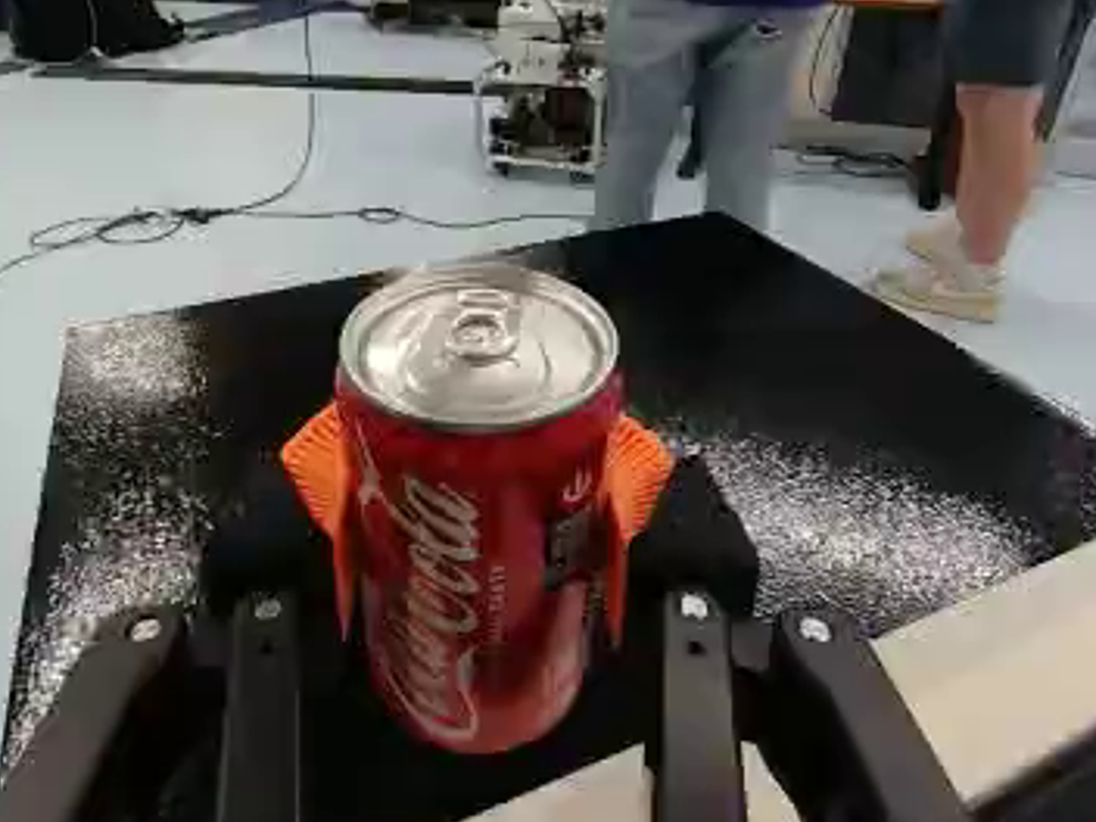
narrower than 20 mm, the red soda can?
No.
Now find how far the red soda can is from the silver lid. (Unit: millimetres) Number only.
51
